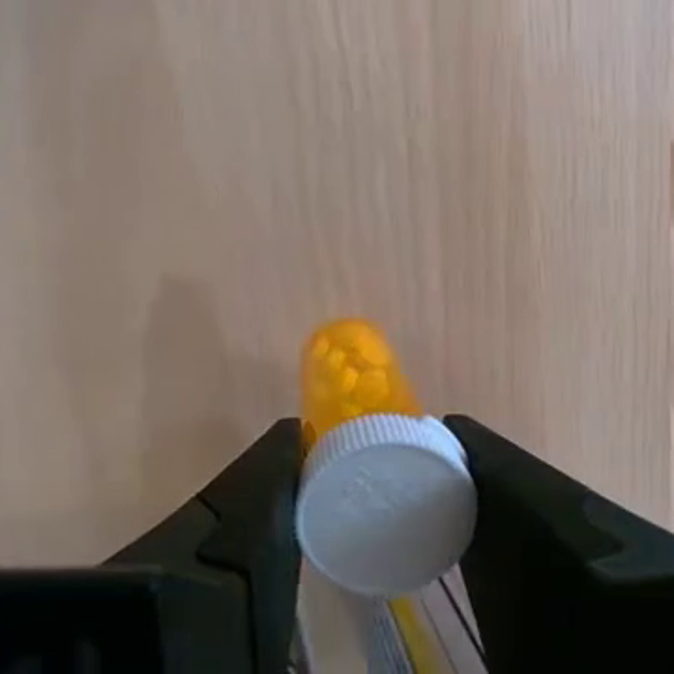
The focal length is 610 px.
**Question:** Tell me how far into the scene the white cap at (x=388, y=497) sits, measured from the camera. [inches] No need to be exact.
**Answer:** 3 in

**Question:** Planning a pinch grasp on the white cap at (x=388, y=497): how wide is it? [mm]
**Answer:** 24 mm

